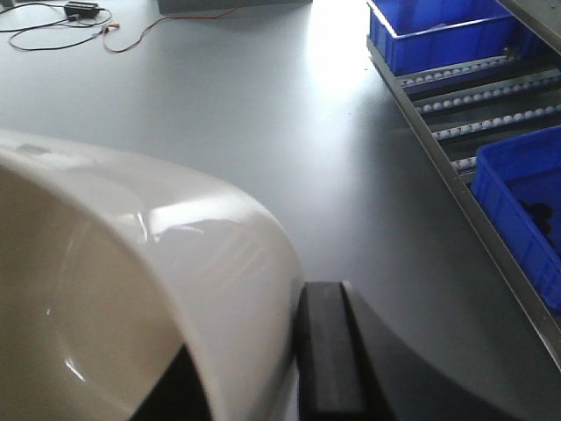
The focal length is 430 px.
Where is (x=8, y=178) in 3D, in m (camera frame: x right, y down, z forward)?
(-0.093, -0.006, 0.148)

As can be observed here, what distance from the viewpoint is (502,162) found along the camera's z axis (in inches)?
45.23

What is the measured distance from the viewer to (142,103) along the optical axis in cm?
184.3

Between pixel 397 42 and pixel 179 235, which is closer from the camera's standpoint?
pixel 179 235

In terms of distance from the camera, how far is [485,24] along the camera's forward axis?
1.505m

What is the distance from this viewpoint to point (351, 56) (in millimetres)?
2079

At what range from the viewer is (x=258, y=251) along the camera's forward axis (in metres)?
0.110

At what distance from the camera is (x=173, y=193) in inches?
4.14

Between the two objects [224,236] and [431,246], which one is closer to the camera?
[224,236]

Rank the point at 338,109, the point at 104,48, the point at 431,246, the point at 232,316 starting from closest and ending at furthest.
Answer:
the point at 232,316 → the point at 431,246 → the point at 338,109 → the point at 104,48

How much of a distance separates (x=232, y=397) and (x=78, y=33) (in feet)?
8.409

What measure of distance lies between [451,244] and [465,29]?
754mm

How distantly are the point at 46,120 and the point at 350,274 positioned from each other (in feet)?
4.485

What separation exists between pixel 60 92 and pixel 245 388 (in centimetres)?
211.4

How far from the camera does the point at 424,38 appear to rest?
4.989ft

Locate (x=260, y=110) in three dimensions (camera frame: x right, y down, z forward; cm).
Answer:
(-8.8, -36.3, 180.8)

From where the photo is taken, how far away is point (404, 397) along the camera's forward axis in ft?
0.223

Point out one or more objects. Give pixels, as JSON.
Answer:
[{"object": "white bin", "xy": [131, 263]}]
